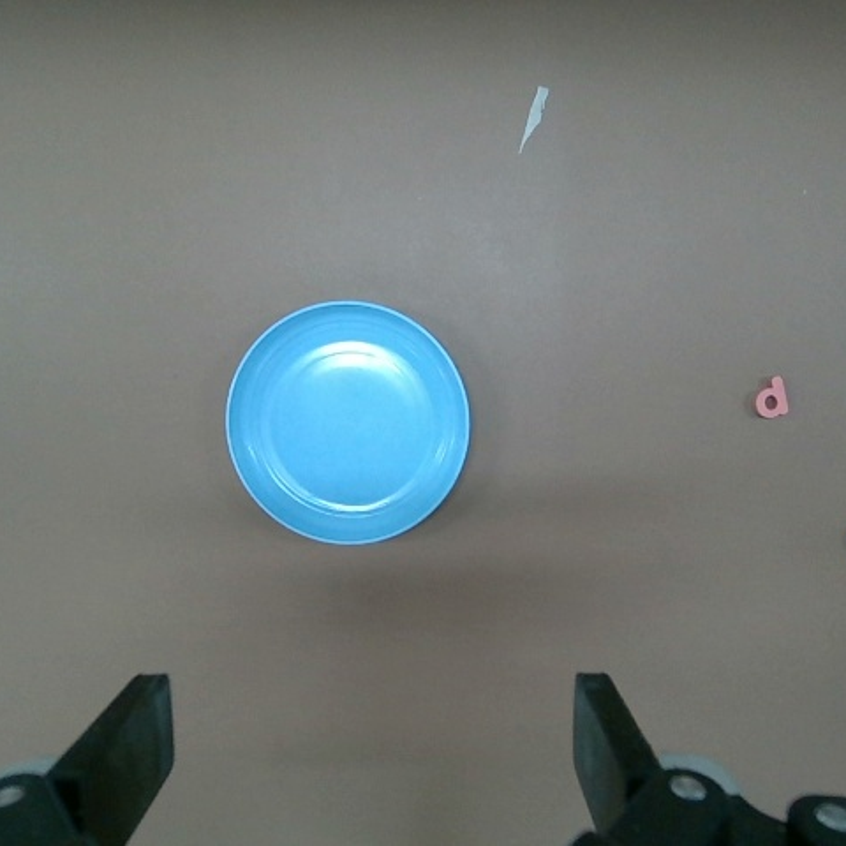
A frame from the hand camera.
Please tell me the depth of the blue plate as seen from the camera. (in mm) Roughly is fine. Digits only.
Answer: 570
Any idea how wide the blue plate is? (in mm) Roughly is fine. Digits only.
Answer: 196
